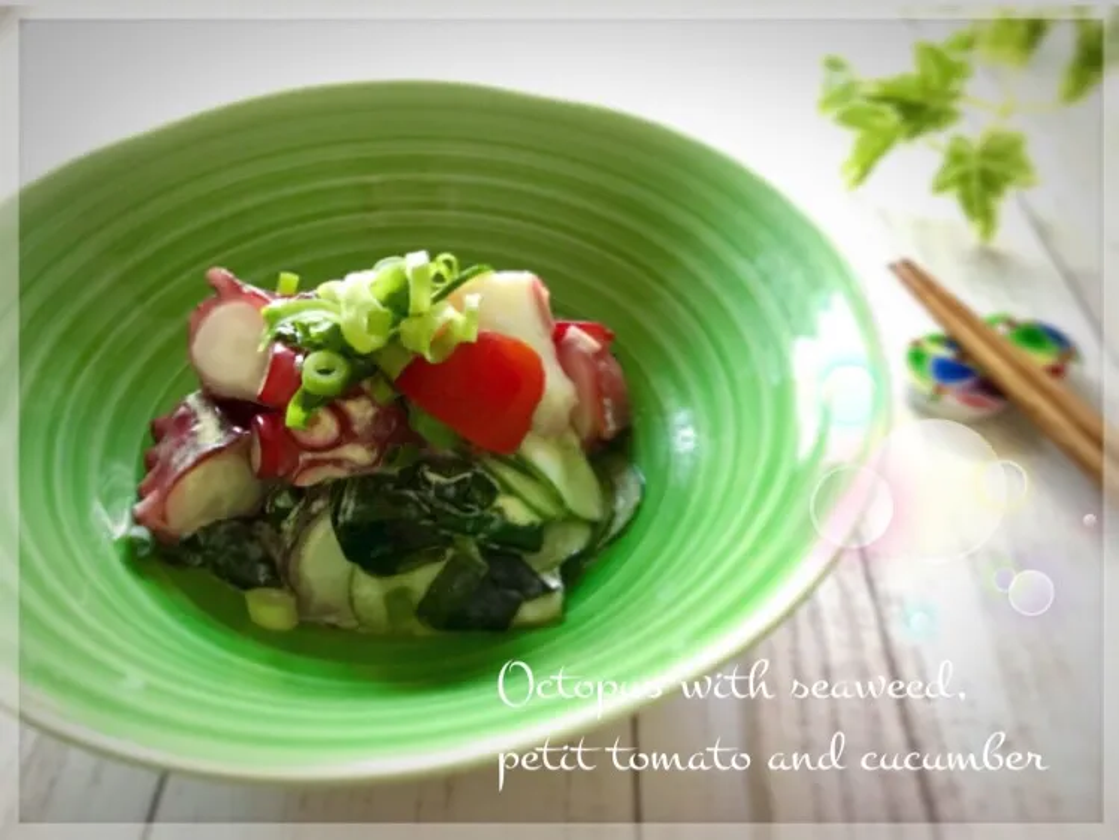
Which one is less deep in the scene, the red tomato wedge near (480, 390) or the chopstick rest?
The red tomato wedge.
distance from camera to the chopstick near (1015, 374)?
Approx. 44.5 centimetres.
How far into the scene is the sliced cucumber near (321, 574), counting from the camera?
Approx. 38.8 centimetres.
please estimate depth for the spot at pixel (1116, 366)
Approx. 45.4 centimetres.
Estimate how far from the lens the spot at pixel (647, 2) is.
Approx. 46.3 centimetres.
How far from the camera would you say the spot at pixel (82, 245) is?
Approx. 42.1 centimetres.
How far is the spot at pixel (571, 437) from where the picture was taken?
Approx. 41.3 centimetres.
